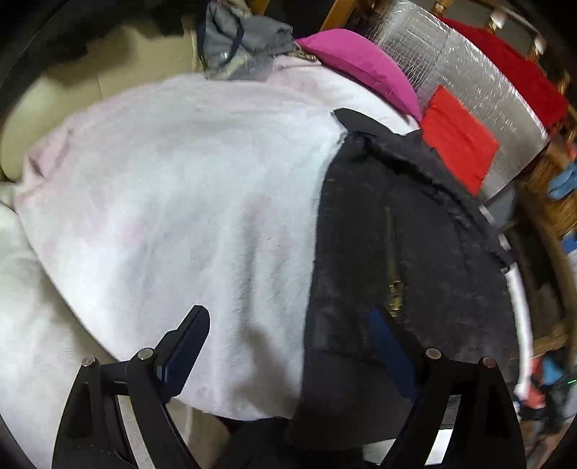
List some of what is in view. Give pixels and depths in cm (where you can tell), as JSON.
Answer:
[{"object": "red cushion", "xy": [458, 144], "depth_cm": 63.1}, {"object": "silver padded sheet", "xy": [469, 72]}, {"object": "black quilted jacket", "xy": [415, 235], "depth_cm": 23.2}, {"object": "magenta cushion", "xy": [361, 65], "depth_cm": 42.2}]

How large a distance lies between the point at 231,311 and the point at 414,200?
279 millimetres

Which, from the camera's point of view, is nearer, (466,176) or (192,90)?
(192,90)

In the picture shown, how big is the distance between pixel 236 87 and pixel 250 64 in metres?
0.110

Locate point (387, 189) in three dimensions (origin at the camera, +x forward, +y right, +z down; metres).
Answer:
(0.264, 0.130, -0.077)

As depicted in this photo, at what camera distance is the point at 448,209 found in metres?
0.276

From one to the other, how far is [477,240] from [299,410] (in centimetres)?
37.7

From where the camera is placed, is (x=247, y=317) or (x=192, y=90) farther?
(x=192, y=90)

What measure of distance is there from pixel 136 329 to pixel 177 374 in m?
0.073

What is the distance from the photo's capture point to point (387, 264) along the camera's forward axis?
0.626 ft

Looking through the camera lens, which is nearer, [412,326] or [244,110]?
[412,326]

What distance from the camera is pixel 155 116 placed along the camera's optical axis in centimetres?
23.4

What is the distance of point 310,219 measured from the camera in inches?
8.33

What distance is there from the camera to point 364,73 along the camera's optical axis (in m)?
0.437

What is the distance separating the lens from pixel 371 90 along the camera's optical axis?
489 millimetres

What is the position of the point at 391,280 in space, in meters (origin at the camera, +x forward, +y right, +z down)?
(0.182, 0.092, 0.030)

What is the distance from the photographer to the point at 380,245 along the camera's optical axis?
202mm

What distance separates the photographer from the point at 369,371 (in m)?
0.132
